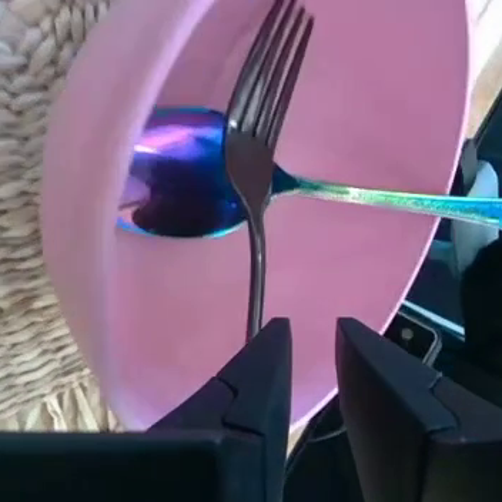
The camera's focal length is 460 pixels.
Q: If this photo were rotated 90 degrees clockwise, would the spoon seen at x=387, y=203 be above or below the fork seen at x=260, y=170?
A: below
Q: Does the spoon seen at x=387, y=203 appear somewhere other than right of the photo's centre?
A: no
